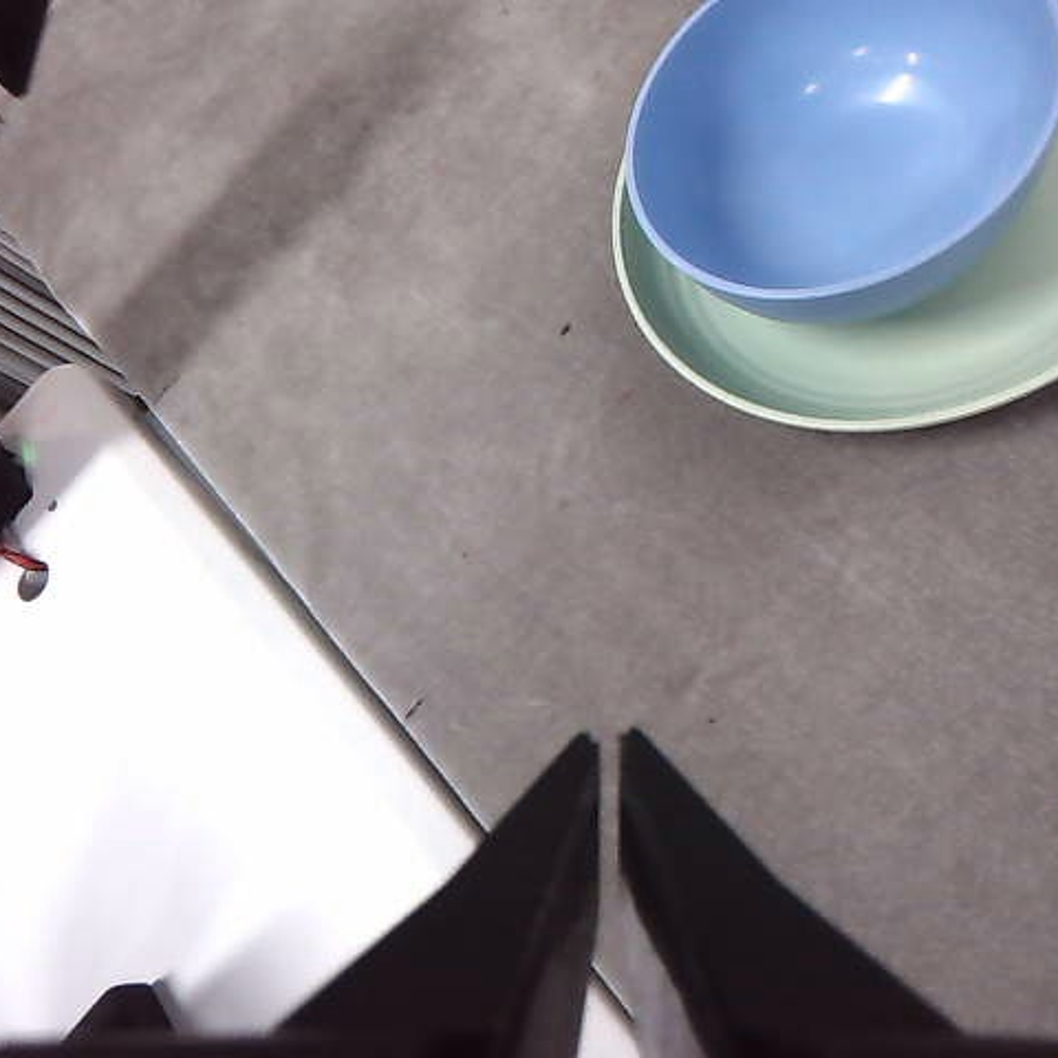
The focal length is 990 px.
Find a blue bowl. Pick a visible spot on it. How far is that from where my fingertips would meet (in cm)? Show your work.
Where the fingertips would meet: at (611, 764), depth ≈ 12.3 cm
Blue bowl: at (834, 153), depth ≈ 36.6 cm
Ahead = object depth - fingertip depth = 36.6 - 12.3 = 24.3 cm
Right of the fingertips ≈ 8.3 cm
Down from the fingertips ≈ -16.7 cm
Total distance = sqrt(ahead^2 + right^2 + down^2) = sqrt(24.3^2 + 8.3^2 + (-16.7)^2) = 30.6 cm
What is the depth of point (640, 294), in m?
0.364
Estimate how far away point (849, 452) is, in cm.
33.3
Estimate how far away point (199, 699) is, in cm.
40.6
